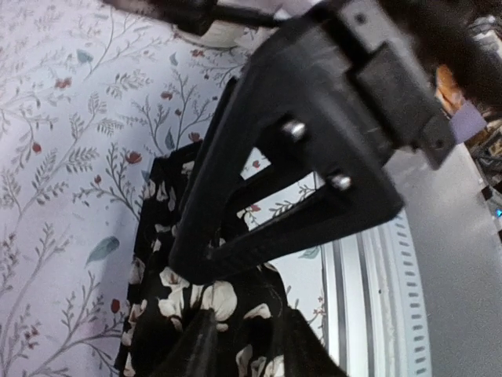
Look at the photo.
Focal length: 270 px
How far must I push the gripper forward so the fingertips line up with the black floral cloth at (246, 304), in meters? Around 0.018 meters
